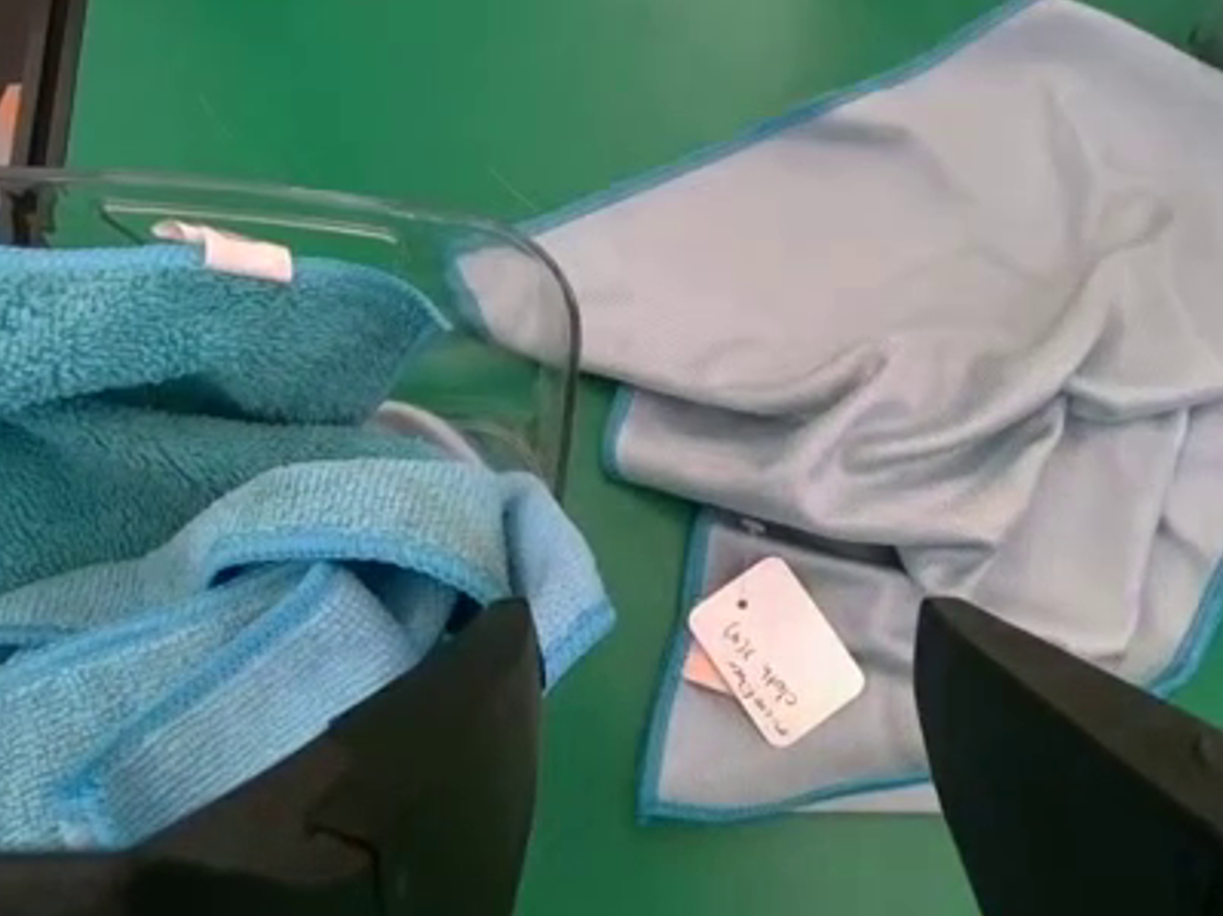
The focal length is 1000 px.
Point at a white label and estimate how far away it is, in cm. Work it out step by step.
Location: (761, 629)
Endpoints: (729, 585), (823, 718)
Size in pixels = sqrt((823 - 729)^2 + (718 - 585)^2) = 163 px
Physical size ≈ 4.9 cm
Depth = focal length * physical size / size in pixels = 1000 * 4.9 / 163 = 30.1 cm
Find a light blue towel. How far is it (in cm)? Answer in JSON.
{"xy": [53, 715], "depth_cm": 20.0}
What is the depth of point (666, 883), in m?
0.29
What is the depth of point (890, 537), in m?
0.29
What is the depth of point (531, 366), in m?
0.33
